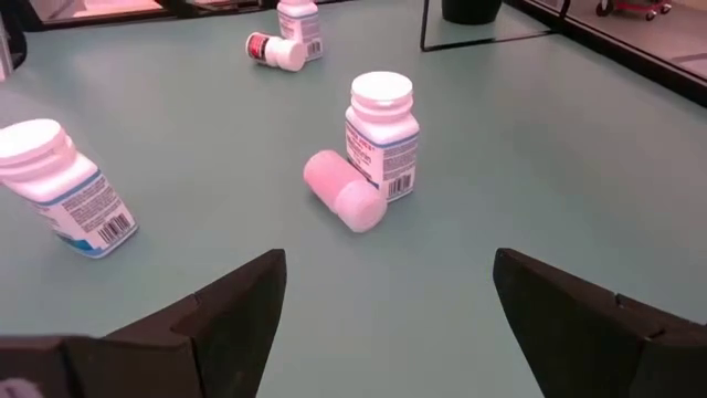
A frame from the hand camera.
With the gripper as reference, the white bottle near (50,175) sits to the left.
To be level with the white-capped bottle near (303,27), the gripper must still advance 36.8 centimetres.
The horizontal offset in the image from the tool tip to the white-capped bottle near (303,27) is 7.2 centimetres left.
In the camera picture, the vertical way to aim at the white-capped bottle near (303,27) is up.
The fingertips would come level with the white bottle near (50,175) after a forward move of 9.7 centimetres.
